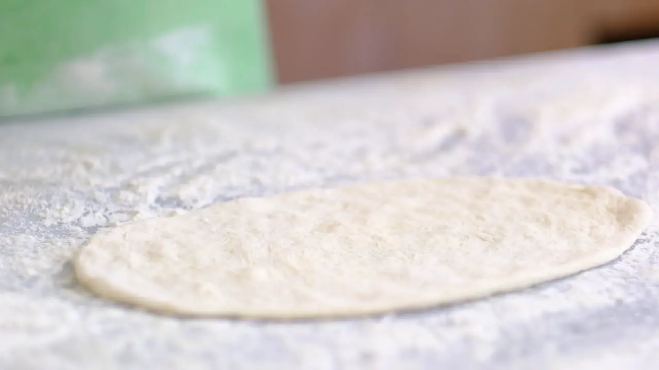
longest dimension the flour-dusted dough at 360,248
A: 260mm B: 132mm
=> A
Give me the range from the camera to the flour-dusted dough at 360,248.
A: 496mm B: 340mm C: 159mm D: 233mm
=> A
